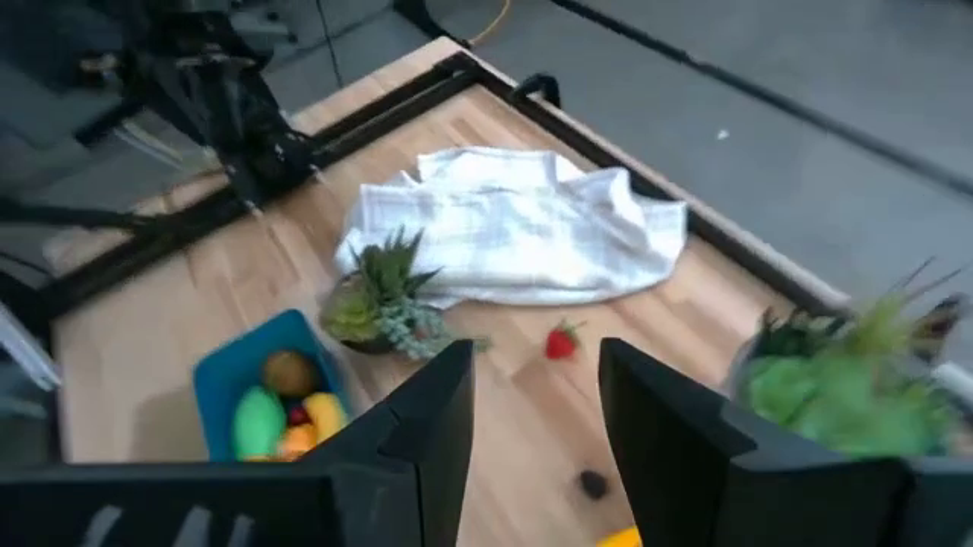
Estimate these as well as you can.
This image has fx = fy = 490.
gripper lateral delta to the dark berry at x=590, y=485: right by 0.07 meters
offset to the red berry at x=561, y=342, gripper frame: right by 0.05 meters, down by 0.19 meters, forward by 0.35 meters
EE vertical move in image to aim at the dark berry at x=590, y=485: down
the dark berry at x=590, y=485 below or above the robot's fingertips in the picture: below
